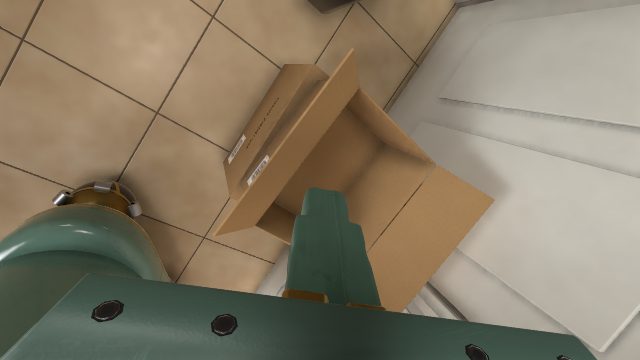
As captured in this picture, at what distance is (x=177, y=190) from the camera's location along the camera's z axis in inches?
35.53

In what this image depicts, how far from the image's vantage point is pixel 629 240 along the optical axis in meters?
0.418

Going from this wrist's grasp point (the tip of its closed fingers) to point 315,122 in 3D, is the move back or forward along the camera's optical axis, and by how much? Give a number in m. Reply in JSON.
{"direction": "forward", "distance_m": 0.268}

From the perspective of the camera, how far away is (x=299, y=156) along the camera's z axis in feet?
1.513

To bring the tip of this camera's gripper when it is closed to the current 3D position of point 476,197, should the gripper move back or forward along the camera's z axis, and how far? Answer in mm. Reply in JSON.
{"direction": "forward", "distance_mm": 403}

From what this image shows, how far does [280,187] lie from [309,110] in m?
0.161

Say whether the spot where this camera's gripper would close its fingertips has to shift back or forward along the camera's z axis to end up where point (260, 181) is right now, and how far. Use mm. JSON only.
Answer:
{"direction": "forward", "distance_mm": 240}

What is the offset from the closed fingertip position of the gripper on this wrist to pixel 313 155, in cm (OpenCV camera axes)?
(-1.7, -7.4, 56.4)

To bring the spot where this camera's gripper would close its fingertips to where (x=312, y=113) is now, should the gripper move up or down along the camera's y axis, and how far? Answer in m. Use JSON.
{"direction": "up", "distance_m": 0.102}

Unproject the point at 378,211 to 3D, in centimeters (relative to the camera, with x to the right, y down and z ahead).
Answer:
(13.2, 7.1, 65.6)

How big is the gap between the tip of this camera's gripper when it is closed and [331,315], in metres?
0.092

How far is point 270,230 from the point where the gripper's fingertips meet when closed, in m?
0.402

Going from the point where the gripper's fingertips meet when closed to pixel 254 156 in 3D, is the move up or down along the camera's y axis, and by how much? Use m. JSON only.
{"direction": "up", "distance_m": 0.068}

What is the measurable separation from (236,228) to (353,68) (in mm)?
286

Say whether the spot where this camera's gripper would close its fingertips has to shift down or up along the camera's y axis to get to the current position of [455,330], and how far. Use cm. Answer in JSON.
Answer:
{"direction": "down", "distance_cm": 1.9}

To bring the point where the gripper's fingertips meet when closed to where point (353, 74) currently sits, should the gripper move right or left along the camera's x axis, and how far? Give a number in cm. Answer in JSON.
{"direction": "right", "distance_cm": 4.7}

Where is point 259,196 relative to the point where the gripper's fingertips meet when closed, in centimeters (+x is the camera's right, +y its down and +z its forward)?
(-9.0, 1.1, 27.6)

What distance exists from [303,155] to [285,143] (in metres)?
0.099

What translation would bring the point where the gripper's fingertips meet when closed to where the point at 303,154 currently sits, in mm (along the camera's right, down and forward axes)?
(-28, -55, 319)

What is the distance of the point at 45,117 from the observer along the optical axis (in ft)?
2.392
